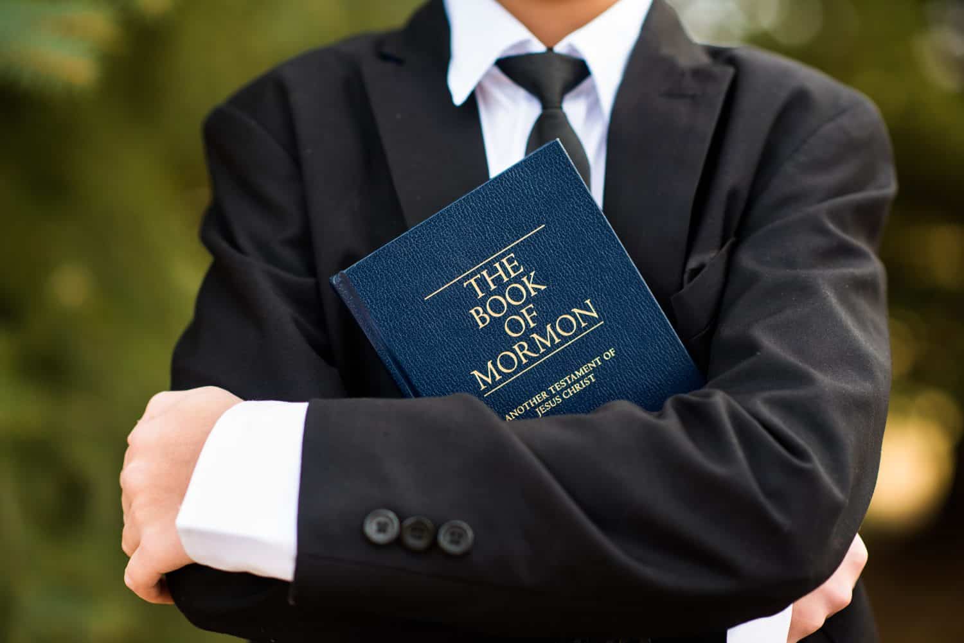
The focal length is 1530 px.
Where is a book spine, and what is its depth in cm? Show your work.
Location: (371, 331)
Edge pixels: (337, 273), (412, 396)
Size in the image = √((412 - 337)² + (396 - 273)²) = 144 px
True size ≈ 7.3 cm
Depth = focal length × true size / size in the image = 1530 × 7.3 / 144 = 77.6 cm
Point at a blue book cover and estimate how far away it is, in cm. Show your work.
Location: (520, 302)
Edge pixels: (337, 273), (682, 343)
Size in the image = √((682 - 337)² + (343 - 273)²) = 352 px
True size ≈ 18.0 cm
Depth = focal length × true size / size in the image = 1530 × 18.0 / 352 = 78.2 cm
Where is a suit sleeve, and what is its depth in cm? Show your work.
Location: (639, 469)
Edge pixels: (297, 604), (885, 315)
Size in the image = √((885 - 297)² + (604 - 315)²) = 655 px
True size ≈ 30.9 cm
Depth = focal length × true size / size in the image = 1530 × 30.9 / 655 = 72.2 cm
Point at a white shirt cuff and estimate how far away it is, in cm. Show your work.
Location: (248, 492)
Edge pixels: (229, 571), (267, 403)
Size in the image = √((267 - 229)² + (571 - 403)²) = 172 px
True size ≈ 8.2 cm
Depth = focal length × true size / size in the image = 1530 × 8.2 / 172 = 72.9 cm
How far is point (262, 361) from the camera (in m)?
0.816
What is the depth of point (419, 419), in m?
0.725
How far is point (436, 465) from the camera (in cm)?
71.8
